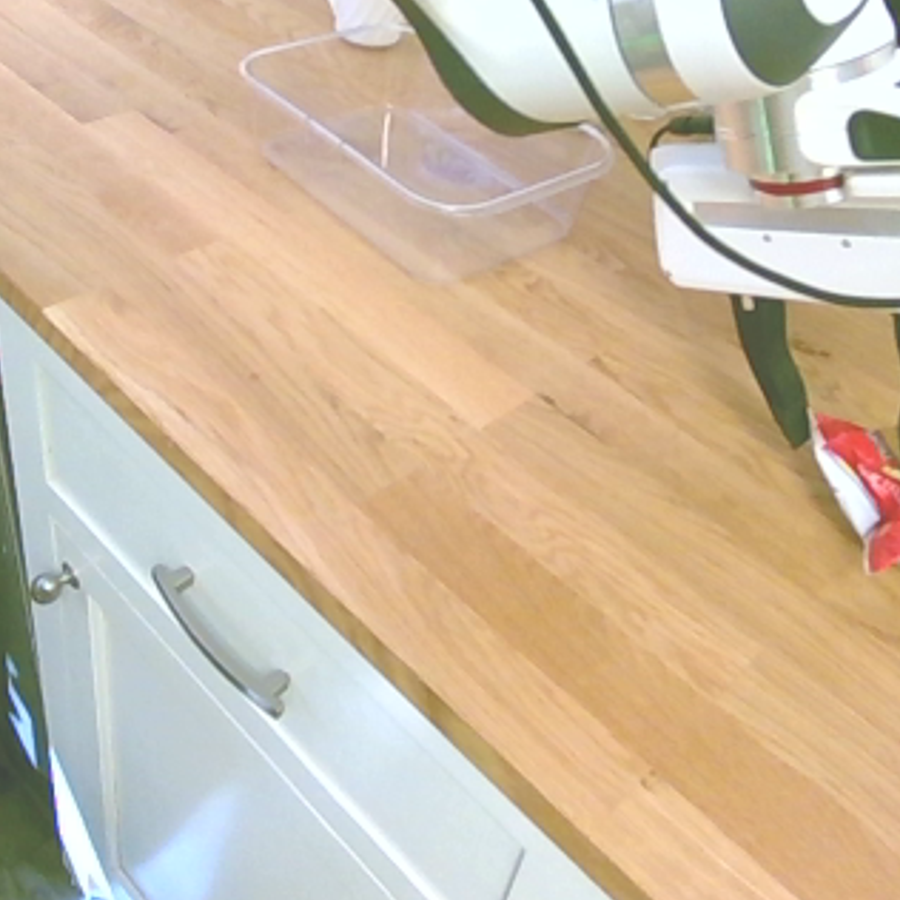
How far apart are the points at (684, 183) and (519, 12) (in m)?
0.18
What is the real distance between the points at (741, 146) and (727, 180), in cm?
4.9
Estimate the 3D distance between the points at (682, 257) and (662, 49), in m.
0.21
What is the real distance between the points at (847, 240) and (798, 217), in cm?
2.8
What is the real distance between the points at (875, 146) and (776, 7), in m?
0.11
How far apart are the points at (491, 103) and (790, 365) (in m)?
0.25
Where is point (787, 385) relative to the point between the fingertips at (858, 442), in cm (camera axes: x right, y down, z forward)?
-3.1, -3.0, 1.9
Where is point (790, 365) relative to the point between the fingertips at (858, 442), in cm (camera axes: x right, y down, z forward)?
-3.0, -4.1, 1.8
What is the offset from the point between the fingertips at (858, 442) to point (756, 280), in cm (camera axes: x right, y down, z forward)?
-6.0, -8.7, -1.3
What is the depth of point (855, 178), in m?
0.50
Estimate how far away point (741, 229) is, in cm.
57.8
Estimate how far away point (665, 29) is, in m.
0.42
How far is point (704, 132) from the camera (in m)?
0.59
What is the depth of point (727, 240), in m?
0.59
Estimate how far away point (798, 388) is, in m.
0.62
